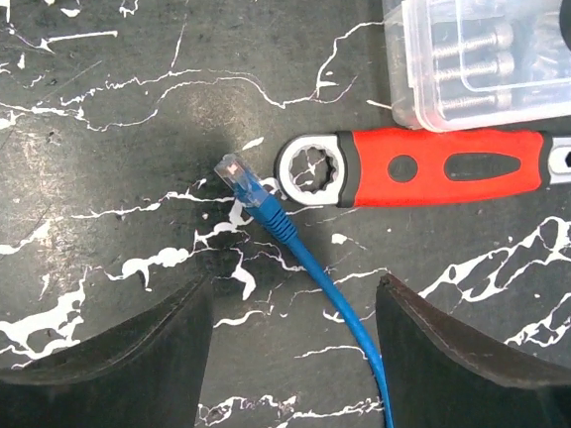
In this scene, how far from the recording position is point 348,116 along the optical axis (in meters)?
0.196

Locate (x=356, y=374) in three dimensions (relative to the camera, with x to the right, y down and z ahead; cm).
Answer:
(3.6, 8.2, 21.6)

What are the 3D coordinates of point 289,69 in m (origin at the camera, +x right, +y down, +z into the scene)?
(0.002, -0.062, 0.187)

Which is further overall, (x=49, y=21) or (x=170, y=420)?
(x=49, y=21)

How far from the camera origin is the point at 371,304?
0.212 metres

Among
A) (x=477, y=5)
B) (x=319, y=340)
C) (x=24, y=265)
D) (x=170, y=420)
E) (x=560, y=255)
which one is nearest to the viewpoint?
(x=170, y=420)

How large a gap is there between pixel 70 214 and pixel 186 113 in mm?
63

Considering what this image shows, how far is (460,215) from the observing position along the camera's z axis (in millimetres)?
215

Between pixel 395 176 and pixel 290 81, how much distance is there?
0.062 meters

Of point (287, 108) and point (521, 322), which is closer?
point (287, 108)

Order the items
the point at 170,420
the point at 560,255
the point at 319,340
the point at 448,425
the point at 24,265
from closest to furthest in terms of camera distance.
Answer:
the point at 448,425 < the point at 170,420 < the point at 24,265 < the point at 319,340 < the point at 560,255

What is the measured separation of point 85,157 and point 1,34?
0.053m

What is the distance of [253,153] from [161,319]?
10.6 cm

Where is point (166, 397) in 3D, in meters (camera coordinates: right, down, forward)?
(-0.026, 0.040, 0.093)

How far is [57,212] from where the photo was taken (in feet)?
0.582

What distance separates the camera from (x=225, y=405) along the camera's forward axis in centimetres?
20.4

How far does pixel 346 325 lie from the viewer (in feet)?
0.691

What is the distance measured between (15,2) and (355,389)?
0.735ft

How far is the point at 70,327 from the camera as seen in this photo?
0.606 ft

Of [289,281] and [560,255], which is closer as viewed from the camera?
[289,281]

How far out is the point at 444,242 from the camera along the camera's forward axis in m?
0.215

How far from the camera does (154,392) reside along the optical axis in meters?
0.086

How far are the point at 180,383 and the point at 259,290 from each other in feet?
0.314
